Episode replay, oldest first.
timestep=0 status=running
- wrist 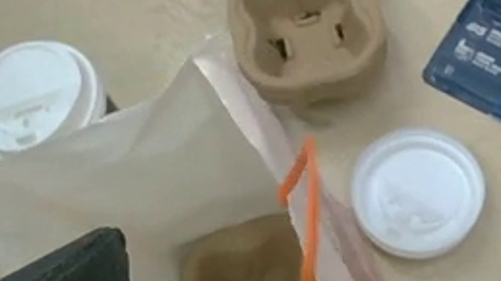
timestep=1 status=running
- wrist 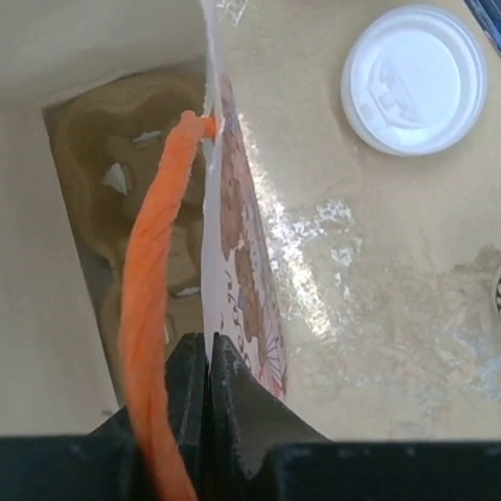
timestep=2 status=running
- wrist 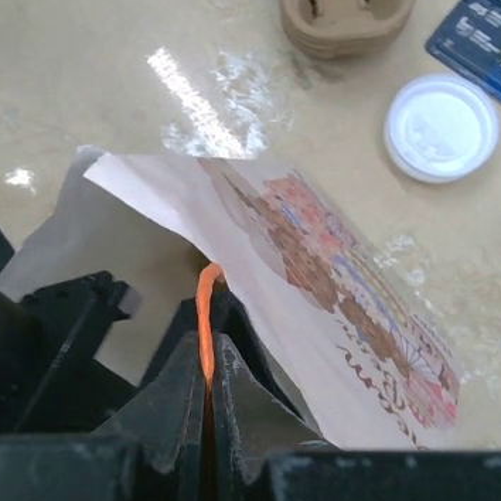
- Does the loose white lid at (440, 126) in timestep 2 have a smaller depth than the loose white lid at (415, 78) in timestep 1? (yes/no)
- no
